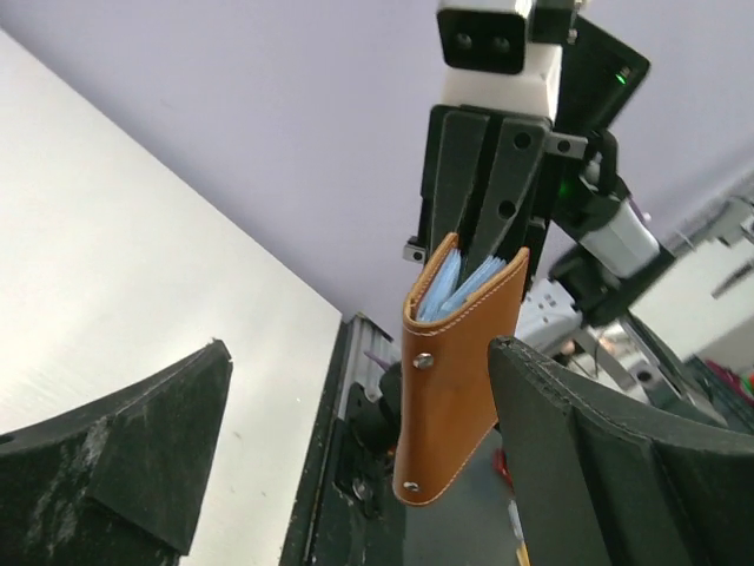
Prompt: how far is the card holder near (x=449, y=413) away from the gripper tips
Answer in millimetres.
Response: The fingertips are 52 millimetres from the card holder near (x=449, y=413).

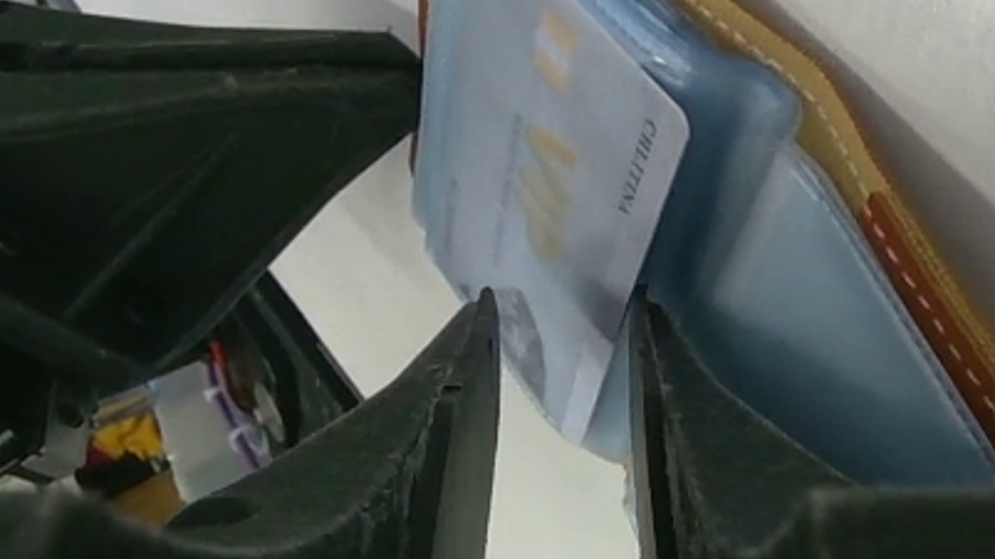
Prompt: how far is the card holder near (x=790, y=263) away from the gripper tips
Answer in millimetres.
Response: The fingertips are 45 millimetres from the card holder near (x=790, y=263).

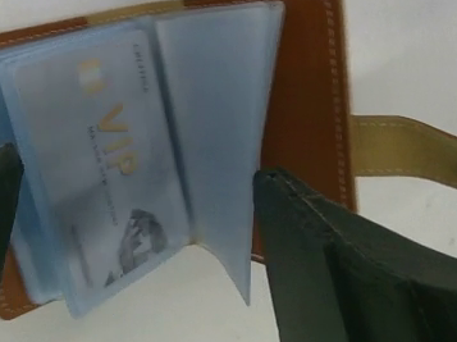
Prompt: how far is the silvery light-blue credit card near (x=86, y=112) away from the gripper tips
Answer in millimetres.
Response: The fingertips are 36 millimetres from the silvery light-blue credit card near (x=86, y=112).

